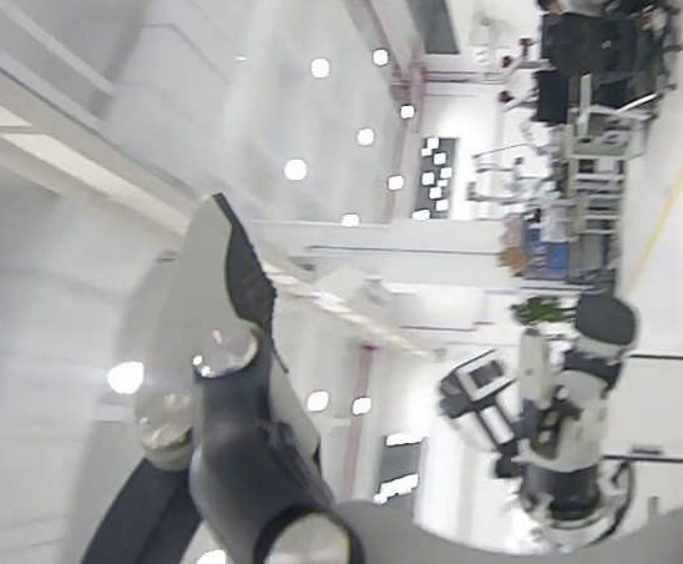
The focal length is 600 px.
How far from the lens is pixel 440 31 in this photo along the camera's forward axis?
6.80m

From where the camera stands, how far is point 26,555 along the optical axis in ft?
13.19

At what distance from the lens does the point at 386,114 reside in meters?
7.10

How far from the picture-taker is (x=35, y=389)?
3948 millimetres

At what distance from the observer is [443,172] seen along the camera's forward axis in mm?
6753

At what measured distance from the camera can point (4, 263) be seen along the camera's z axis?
3972mm

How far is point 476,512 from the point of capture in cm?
625.6

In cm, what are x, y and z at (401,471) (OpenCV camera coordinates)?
(68.8, 203.8, 699.4)

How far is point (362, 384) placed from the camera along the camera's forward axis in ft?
24.05

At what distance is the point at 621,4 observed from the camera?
3.89 meters

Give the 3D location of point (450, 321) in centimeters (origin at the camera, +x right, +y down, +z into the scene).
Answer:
(120.7, 44.5, 674.8)
